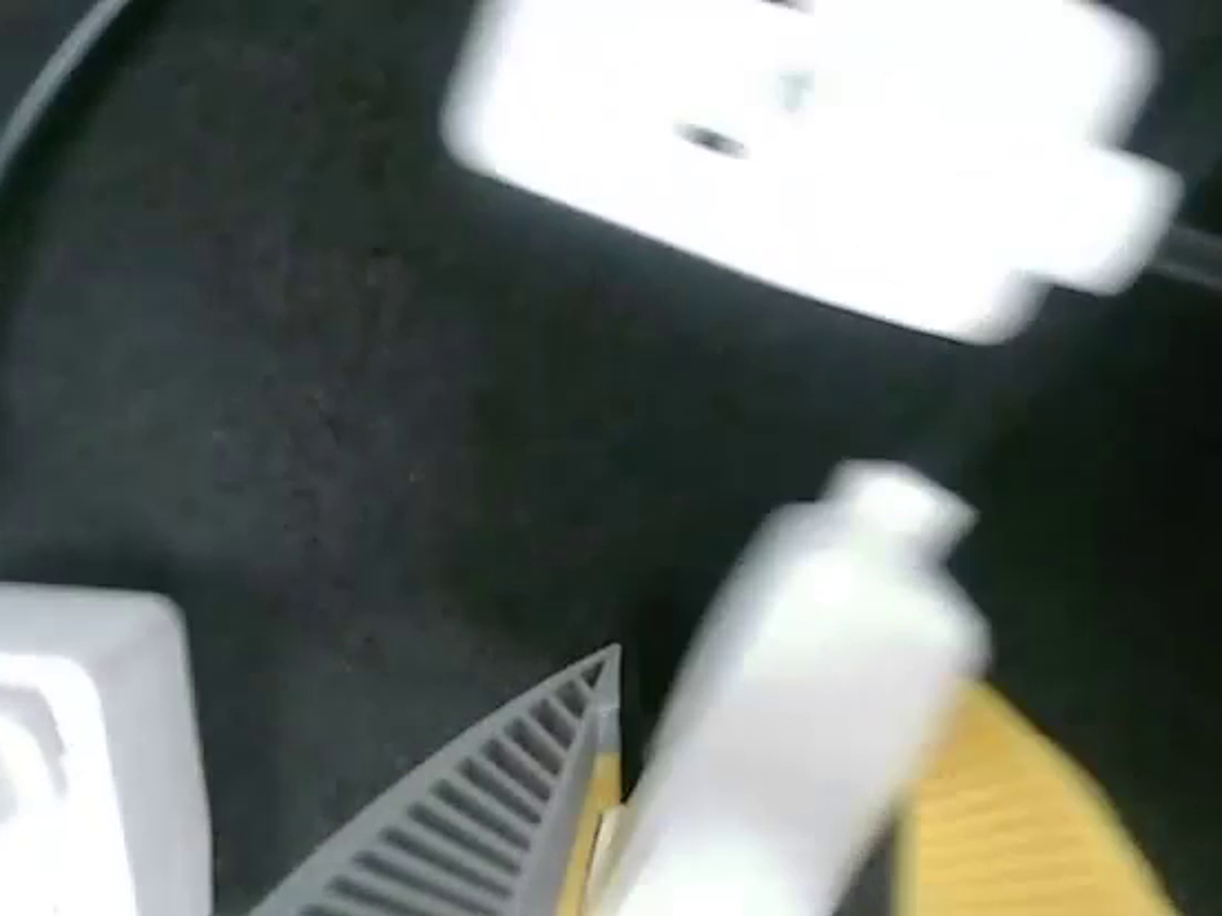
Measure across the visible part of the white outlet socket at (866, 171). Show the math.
Real size ~ 7.0 cm
Endpoints: (477, 171), (1169, 171)
Apparent size = 1169 - 477 = 692 px
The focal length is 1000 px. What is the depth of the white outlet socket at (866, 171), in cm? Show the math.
Distance from the camera = focal length * real size / apparent size = 1000 * 7.0 / 692 = 10.1 cm
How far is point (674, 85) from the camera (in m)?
0.098
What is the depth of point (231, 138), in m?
0.107
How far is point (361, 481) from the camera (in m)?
0.118
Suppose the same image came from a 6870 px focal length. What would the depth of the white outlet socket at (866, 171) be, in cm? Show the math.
Distance from the camera = focal length * real size / apparent size = 6870 * 7.0 / 692 = 69.5 cm
